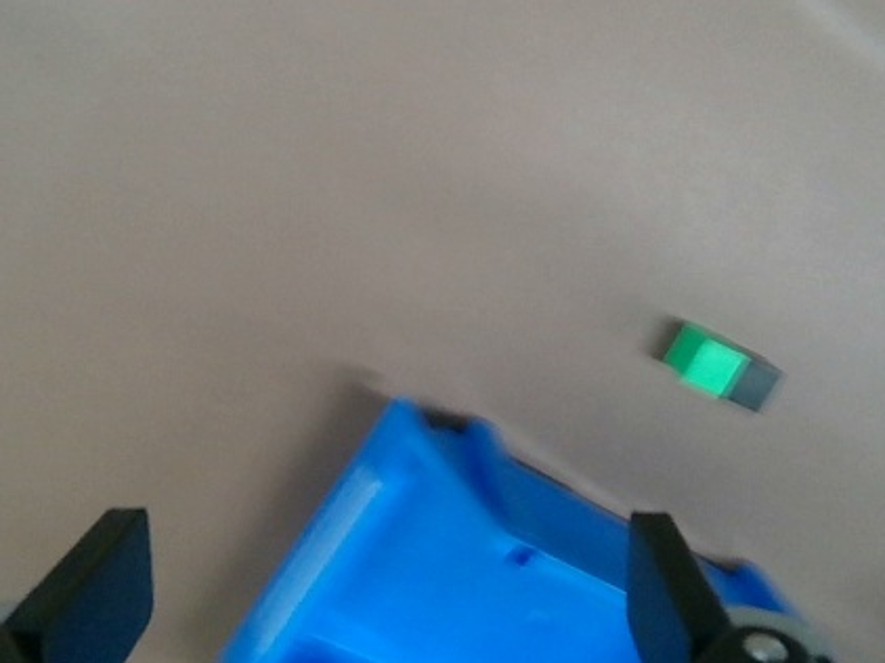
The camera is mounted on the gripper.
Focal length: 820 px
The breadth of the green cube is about 51 mm.
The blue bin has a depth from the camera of 640 mm.
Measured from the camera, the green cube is 579 mm away.
